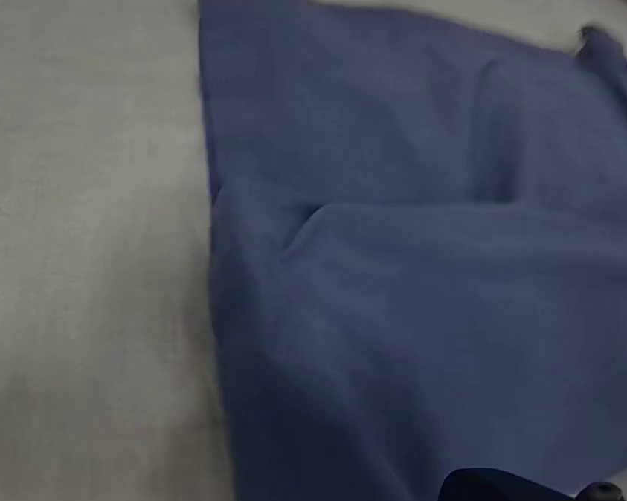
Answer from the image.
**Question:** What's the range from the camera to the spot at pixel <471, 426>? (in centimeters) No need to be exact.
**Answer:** It's 15 cm away.

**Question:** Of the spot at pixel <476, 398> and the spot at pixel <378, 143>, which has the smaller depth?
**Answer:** The spot at pixel <476, 398>, it seems.

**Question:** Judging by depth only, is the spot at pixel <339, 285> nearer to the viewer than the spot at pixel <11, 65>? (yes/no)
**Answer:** yes

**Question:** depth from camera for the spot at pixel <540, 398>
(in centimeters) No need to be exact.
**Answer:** The depth is 17 cm.

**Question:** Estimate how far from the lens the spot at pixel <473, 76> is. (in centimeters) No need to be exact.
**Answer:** Close to 31 cm.

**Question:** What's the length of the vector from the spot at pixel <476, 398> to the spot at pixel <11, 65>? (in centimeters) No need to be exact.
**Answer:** That's roughly 32 cm.

